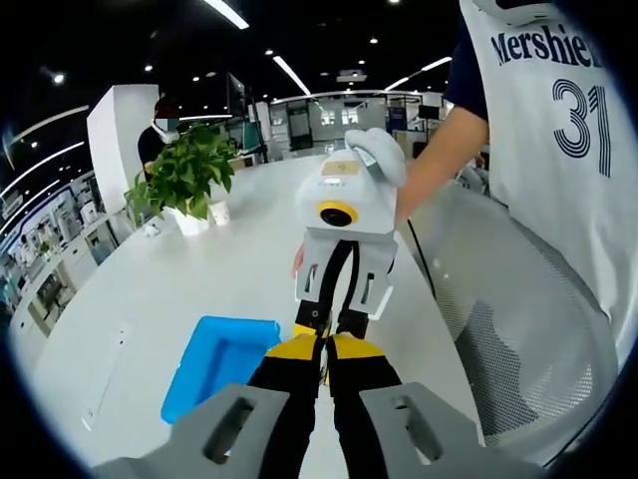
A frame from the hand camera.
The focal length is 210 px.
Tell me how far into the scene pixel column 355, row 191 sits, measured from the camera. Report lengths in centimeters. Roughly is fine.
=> approx. 13 centimeters
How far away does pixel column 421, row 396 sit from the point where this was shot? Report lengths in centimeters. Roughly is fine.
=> approx. 5 centimeters
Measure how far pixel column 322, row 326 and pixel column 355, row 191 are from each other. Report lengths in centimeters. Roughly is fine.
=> approx. 11 centimeters
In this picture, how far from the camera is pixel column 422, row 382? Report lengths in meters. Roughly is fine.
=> approx. 0.19 meters
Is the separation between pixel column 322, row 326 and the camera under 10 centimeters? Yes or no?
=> no
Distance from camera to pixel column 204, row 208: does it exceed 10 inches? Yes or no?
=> yes
